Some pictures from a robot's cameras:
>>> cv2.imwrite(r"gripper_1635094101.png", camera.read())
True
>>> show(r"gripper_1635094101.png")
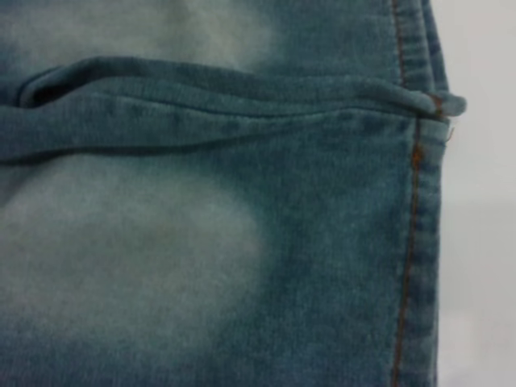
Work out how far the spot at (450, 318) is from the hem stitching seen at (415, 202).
About 5.7 cm.
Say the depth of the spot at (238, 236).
Somewhere near 23.9 cm.
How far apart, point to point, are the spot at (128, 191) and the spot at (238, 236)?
I get 6.2 cm.
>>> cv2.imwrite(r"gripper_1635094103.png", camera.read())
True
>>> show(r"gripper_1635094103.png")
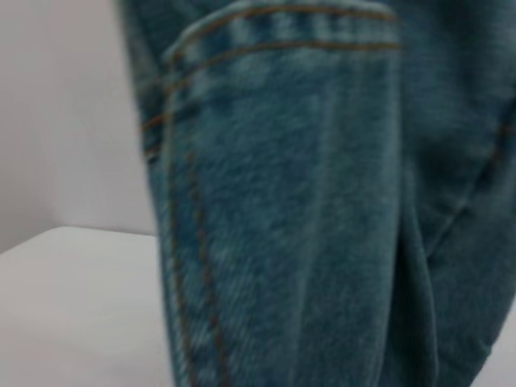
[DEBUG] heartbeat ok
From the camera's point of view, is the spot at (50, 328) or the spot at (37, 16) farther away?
The spot at (37, 16) is the more distant one.
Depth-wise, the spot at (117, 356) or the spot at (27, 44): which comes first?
Should be the spot at (117, 356).
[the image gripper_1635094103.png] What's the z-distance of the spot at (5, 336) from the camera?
The camera is 44.3 cm from the spot at (5, 336).
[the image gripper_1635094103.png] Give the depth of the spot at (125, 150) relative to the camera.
The camera is 55.6 cm from the spot at (125, 150).
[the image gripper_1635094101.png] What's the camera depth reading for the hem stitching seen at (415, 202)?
Its depth is about 24.4 cm.
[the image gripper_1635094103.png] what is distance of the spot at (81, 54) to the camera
It's roughly 51.4 cm from the lens.
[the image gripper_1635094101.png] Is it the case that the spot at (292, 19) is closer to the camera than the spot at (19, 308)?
No.
